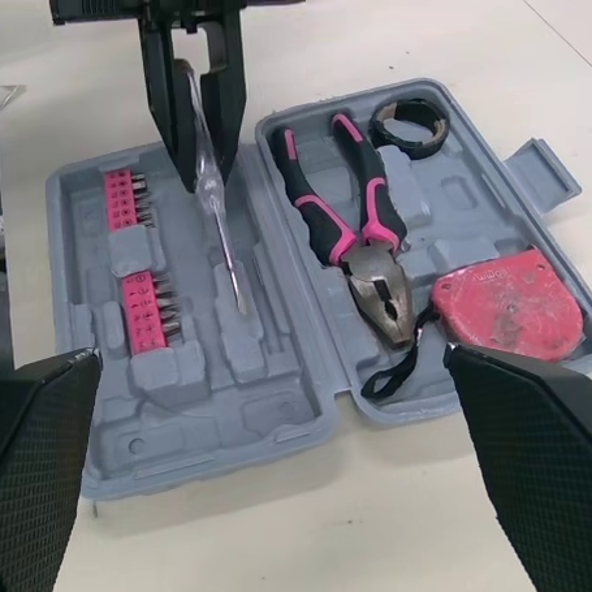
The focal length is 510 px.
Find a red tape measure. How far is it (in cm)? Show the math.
Pixel: (508, 306)
Opposite edges: (449, 330), (572, 296)
Size in the image = sqrt((572 - 449)^2 + (330 - 296)^2) = 128 px
Real size: about 5.7 cm
Depth = focal length * real size / size in the image = 510 * 5.7 / 128 = 22.7 cm
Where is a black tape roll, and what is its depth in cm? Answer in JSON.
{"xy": [406, 125], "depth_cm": 31.0}
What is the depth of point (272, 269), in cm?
25.7
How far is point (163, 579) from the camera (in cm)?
20.7
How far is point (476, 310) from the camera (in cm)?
23.2
